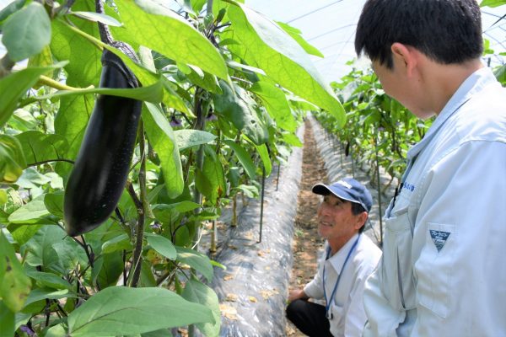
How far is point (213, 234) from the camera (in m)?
3.322
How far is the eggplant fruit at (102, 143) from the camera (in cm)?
35.8
